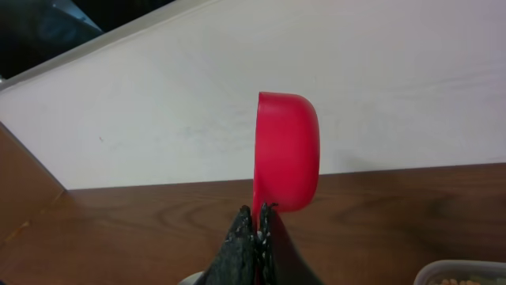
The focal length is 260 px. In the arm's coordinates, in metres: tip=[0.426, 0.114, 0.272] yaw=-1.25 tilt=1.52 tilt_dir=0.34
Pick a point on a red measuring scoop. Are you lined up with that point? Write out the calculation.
Red measuring scoop: pixel (287, 139)
Where the gripper would land if lowered vertically: (249, 235)
Gap right in the image ≈ 0.023 m
Gap up in the image ≈ 0.024 m
Image right, in the arm's axes = (cos(yaw), sin(yaw)) = (cos(-1.25), sin(-1.25)) = (0.315, -0.949)
Image up, in the arm's axes = (-sin(yaw), cos(yaw)) = (0.949, 0.315)
Move = gap right × image right + gap up × image up = 0.023 × (0.315, -0.949) + 0.024 × (0.949, 0.315) = (0.030, -0.014) m
New position = tip + move = (0.426, 0.114) + (0.030, -0.014) = (0.456, 0.100) m
Length of the move = √(0.030² + (-0.014)²) = 0.033 m
Lined up (within 0.02 m)? 0.033 ≥ 0.02, so no
